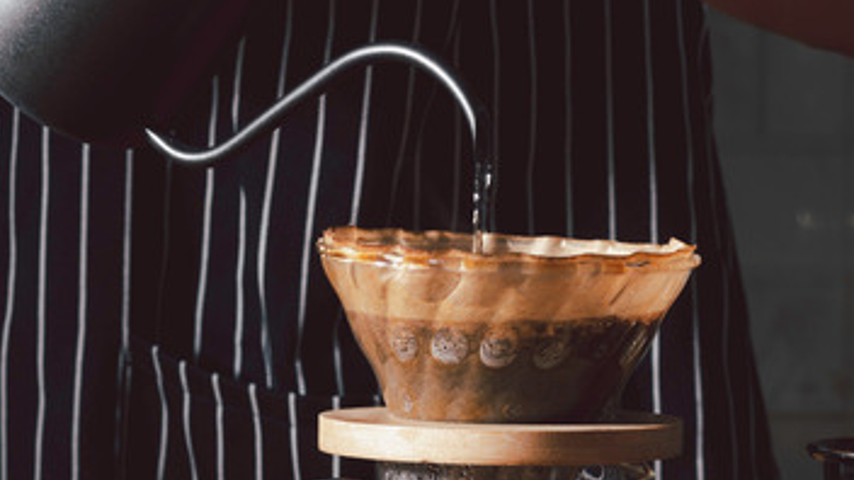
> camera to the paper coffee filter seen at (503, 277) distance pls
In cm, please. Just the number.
98.3
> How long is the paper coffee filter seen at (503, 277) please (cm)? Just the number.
11.4
